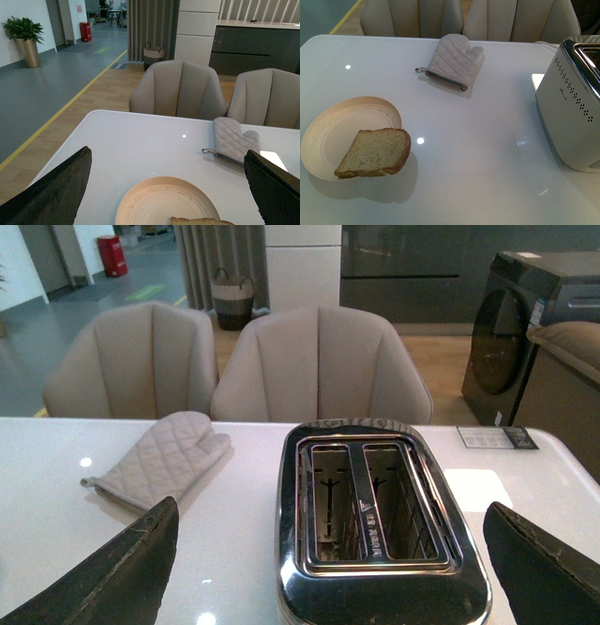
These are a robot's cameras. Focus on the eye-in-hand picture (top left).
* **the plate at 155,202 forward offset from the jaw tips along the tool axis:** 203 mm.
